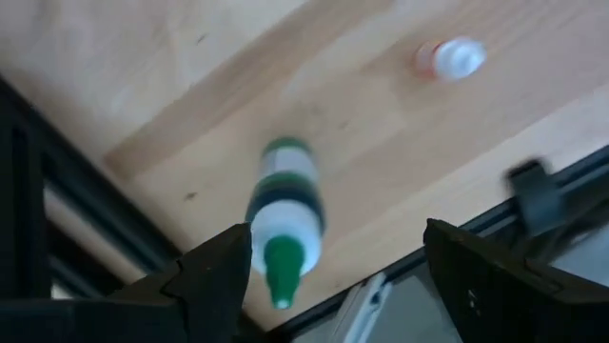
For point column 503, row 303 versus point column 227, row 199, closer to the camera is point column 503, row 303.
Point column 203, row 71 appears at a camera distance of 18 cm.
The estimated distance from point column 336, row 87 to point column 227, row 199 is 11 cm.
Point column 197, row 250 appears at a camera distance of 8 cm.
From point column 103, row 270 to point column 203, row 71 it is 17 cm.
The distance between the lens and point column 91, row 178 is 20 cm.
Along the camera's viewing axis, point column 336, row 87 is 19 cm out.
